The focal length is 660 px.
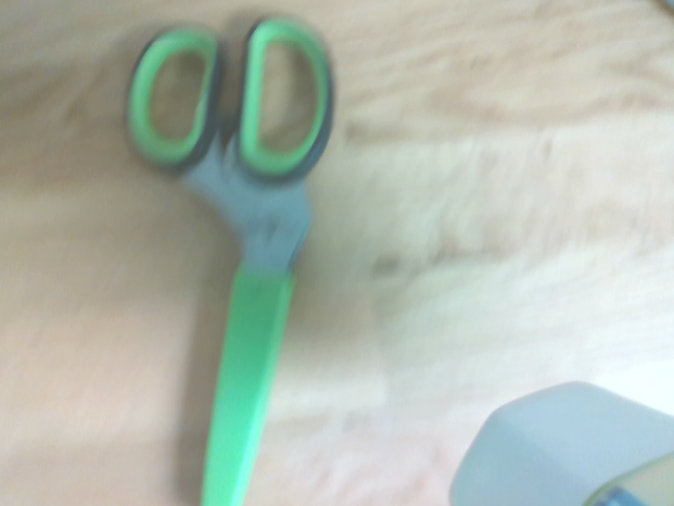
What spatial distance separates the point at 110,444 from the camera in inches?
9.80

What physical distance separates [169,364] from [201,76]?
0.11 meters

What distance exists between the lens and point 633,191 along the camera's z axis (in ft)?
0.84

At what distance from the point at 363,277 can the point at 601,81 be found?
0.12 metres

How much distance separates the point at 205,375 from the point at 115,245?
0.06 m

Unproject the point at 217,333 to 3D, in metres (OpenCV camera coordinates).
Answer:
(-0.045, 0.031, 0.250)

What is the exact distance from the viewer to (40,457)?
0.25 m

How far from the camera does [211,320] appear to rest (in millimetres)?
250

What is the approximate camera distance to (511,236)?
25.3cm

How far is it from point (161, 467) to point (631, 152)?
21.5 cm

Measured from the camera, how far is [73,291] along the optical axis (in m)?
0.25

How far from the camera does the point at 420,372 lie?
0.25m

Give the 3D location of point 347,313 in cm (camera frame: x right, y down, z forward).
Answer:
(0.4, 2.3, 25.2)

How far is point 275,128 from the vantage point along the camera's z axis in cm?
25.1

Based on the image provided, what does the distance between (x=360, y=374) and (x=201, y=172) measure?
0.10 meters

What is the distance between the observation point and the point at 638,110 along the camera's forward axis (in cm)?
25.5

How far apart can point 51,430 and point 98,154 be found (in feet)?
0.34

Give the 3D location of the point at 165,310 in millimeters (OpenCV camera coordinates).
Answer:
(-65, 22, 250)
